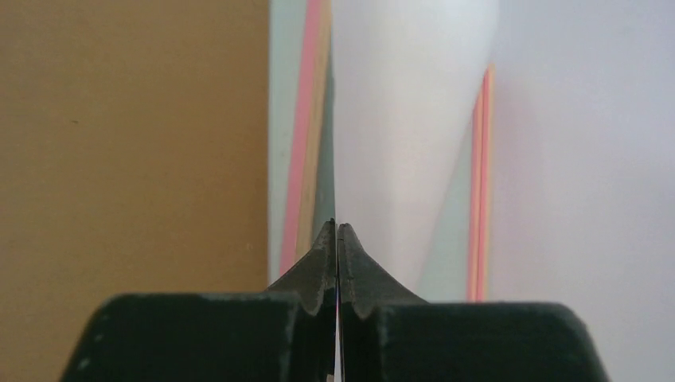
How far is the thin sheet at (406,119) from the spot at (376,206)? -> Approx. 12cm.
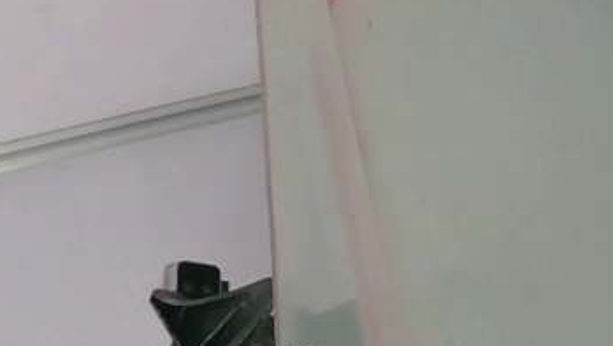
How far is the spot at (397,115) from the spot at (134,213)? -> Approx. 62cm.
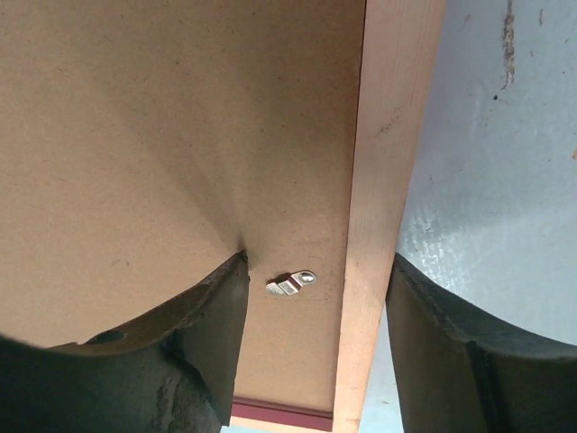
How far is the spot at (529,26) from the small metal turn clip at (290,282)? -> Approx. 12cm.
